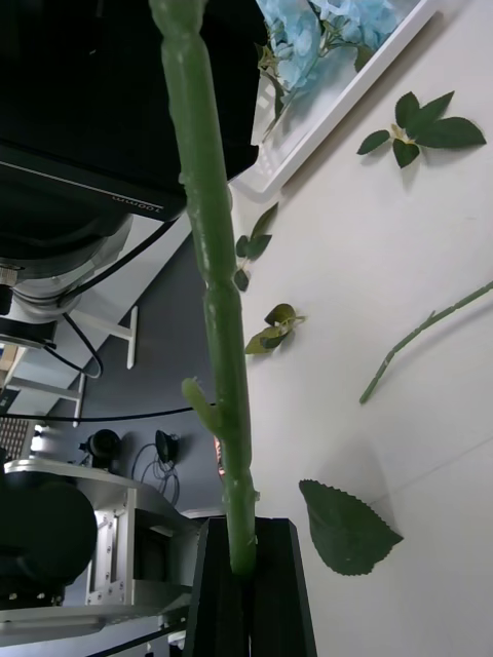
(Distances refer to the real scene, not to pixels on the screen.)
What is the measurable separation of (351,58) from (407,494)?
62.4cm

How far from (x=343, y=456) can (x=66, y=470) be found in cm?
33.3

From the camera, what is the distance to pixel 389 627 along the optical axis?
12.37 inches

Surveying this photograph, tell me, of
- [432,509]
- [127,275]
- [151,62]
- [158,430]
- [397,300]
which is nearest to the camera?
[151,62]

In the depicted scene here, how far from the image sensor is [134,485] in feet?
1.794

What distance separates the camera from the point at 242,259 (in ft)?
2.289

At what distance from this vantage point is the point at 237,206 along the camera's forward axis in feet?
2.574

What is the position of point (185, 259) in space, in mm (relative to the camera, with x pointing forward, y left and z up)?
(2998, 414, 525)

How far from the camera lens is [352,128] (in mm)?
571

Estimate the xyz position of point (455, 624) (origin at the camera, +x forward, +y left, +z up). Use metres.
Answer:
(0.281, -0.151, -0.208)

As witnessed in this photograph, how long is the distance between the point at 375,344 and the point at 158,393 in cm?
232.2

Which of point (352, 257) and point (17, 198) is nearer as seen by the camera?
point (17, 198)

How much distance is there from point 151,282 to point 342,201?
3.027m

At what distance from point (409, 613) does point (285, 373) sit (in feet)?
0.901

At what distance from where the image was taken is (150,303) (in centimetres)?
329.3

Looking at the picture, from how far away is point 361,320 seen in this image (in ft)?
1.453

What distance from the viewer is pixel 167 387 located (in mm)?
2525

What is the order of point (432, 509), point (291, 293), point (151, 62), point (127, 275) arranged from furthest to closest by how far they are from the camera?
1. point (127, 275)
2. point (291, 293)
3. point (432, 509)
4. point (151, 62)

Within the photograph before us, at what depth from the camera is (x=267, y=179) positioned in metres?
0.683

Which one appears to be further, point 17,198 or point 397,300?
point 397,300

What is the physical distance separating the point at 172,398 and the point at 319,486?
214.4cm

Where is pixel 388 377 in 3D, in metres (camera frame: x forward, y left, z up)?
(0.392, -0.143, -0.046)

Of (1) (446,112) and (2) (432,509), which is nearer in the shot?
(2) (432,509)
